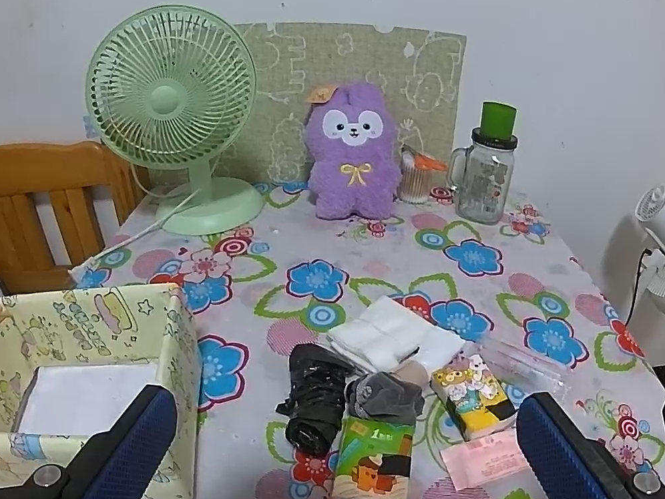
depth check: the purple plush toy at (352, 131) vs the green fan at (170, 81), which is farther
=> purple plush toy
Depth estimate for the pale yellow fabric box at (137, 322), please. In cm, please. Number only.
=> 32.1
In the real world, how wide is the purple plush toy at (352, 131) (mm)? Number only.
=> 124
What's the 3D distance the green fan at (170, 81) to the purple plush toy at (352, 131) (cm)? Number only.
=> 27.7
